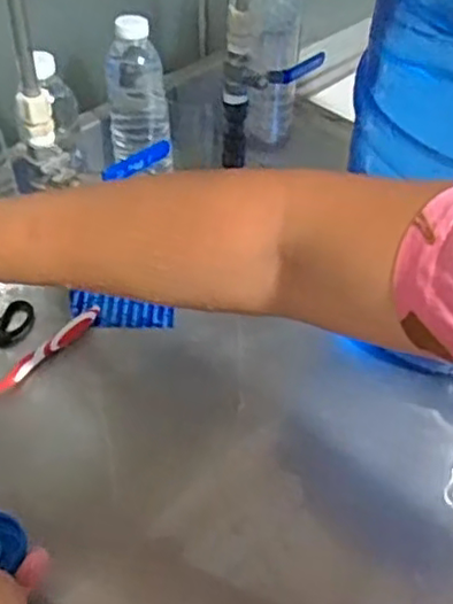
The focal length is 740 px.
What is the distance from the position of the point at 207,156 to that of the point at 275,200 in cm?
50.5

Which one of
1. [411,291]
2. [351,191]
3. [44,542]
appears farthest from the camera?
[44,542]

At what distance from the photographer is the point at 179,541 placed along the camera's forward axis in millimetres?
785

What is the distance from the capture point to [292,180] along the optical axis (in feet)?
1.206

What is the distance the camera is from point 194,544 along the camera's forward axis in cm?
78.9

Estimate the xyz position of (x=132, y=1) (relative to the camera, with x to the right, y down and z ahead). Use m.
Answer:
(-0.114, -0.368, 0.931)

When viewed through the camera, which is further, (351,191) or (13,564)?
(13,564)

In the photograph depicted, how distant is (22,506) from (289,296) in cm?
46.7

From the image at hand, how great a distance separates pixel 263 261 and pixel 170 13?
2.165 feet

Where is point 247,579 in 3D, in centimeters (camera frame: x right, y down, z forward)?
(2.3, 30.4, 79.5)

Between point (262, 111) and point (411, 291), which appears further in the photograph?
point (262, 111)

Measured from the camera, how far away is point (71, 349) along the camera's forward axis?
0.696 m

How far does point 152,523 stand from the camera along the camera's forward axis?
0.775 meters

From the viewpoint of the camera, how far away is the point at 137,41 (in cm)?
72.1

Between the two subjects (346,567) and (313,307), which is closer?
(313,307)

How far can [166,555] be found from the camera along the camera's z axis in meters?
0.782

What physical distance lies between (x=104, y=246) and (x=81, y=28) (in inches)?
23.27

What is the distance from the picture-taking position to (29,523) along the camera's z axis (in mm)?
736

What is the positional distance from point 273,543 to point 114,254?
494 millimetres

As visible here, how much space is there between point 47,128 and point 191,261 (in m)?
0.310

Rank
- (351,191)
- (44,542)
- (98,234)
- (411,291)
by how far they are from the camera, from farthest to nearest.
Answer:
(44,542), (98,234), (351,191), (411,291)

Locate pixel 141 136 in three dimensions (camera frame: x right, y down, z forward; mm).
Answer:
(-87, -172, 782)

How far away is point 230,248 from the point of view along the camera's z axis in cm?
37.7
